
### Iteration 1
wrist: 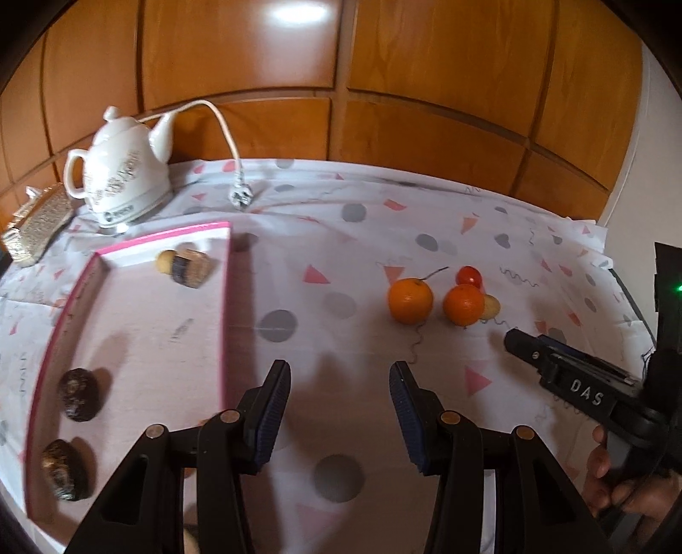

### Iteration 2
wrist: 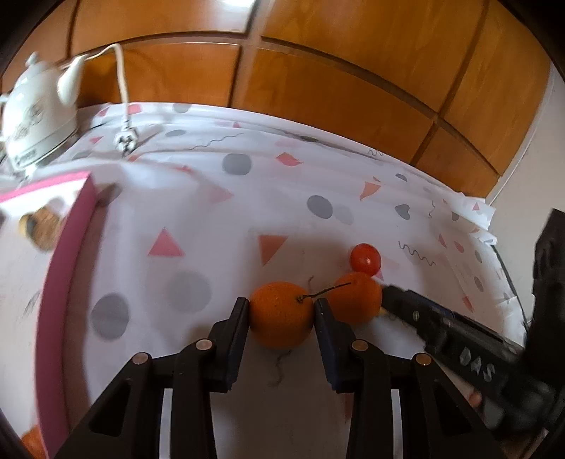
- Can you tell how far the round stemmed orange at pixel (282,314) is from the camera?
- 4.1 in
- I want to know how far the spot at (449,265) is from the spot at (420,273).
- 3.4 in
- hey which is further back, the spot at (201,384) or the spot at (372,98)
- the spot at (372,98)
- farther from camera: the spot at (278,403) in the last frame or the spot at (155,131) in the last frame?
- the spot at (155,131) in the last frame
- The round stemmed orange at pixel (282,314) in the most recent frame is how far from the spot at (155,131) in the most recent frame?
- 12.3 in
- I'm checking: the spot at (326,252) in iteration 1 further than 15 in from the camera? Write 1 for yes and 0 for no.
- 0
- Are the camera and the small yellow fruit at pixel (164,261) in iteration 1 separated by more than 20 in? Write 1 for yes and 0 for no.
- 0
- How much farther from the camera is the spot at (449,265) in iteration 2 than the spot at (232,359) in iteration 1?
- 2.8 in
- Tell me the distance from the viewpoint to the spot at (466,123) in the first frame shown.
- 13.7 in
